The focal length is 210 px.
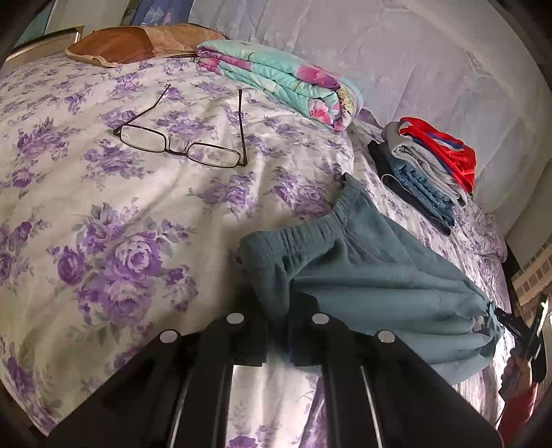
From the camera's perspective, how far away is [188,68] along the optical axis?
1.108 feet

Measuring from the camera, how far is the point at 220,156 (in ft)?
0.614

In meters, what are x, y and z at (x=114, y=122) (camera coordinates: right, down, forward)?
(-0.155, -0.101, 0.143)

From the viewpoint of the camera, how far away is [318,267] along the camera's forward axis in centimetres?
13.8

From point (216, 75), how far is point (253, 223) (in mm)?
424

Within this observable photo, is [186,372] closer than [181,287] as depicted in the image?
Yes

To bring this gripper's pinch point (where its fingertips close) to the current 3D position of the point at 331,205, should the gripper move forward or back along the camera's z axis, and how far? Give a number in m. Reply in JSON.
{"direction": "forward", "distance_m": 0.064}

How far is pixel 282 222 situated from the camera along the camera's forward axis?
0.149 metres

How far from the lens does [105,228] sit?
0.087 meters

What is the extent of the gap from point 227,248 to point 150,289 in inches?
1.89

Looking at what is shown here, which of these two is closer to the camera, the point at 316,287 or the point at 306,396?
the point at 306,396

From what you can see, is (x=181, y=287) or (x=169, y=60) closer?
(x=181, y=287)

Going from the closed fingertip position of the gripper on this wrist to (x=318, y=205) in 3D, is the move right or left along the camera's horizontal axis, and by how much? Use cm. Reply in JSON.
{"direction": "right", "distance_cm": 3.9}

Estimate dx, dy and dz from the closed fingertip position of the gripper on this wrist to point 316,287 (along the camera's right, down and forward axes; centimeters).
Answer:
(2.8, 0.5, 0.1)

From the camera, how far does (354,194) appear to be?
0.701 ft

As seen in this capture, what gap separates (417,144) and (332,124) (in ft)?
0.630

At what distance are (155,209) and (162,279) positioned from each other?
0.047m

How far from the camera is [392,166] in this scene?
1.245 ft

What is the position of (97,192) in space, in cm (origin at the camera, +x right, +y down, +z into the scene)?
(-10.6, -2.0, 9.4)

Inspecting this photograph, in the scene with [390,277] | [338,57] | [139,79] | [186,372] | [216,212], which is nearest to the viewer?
[186,372]

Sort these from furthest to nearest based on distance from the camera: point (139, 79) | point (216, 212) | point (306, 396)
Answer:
point (139, 79) → point (216, 212) → point (306, 396)

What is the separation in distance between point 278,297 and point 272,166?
0.447 feet

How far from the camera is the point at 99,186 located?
3.80 inches

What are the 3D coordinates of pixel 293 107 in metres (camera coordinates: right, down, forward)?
(0.042, -0.260, 0.408)

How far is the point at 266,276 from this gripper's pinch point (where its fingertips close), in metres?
0.027

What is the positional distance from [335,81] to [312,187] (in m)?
0.338

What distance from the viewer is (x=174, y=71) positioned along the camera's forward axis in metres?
0.293
